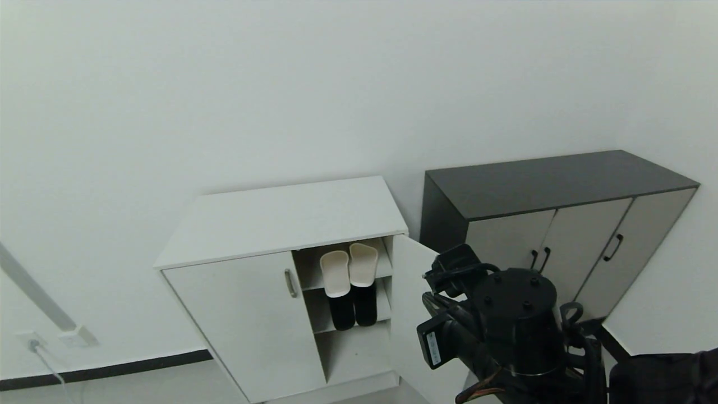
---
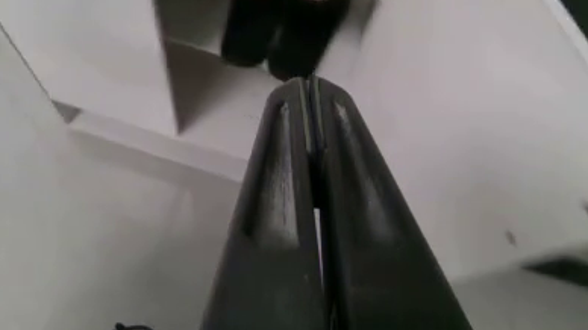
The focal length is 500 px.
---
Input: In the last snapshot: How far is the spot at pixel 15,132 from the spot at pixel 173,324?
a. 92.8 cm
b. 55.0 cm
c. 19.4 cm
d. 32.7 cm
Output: b
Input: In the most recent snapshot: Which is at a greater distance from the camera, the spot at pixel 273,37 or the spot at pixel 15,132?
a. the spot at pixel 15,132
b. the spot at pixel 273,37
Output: a
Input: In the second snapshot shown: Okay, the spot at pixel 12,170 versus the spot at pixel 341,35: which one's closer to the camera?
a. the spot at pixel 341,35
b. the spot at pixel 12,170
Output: a
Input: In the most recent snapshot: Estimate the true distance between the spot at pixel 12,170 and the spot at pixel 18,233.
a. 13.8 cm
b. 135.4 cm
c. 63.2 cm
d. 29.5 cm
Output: a
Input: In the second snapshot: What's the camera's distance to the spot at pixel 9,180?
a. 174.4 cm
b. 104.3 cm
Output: b
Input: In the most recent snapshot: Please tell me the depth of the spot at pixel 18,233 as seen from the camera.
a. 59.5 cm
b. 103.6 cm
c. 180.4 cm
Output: b
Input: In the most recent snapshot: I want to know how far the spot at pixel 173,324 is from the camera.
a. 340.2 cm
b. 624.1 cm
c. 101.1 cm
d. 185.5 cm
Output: c
